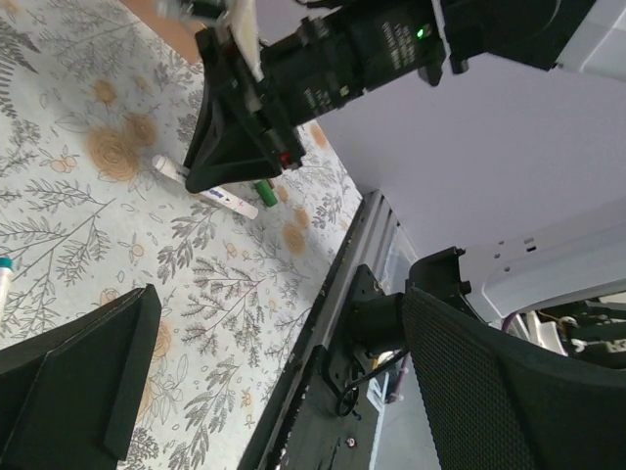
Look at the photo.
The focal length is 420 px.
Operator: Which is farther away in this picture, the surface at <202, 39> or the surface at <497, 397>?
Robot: The surface at <202, 39>
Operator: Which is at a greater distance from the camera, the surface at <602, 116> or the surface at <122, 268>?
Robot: The surface at <602, 116>
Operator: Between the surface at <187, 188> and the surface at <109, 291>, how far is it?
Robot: 10.9 cm
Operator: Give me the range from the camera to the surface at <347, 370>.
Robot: 45.6 cm
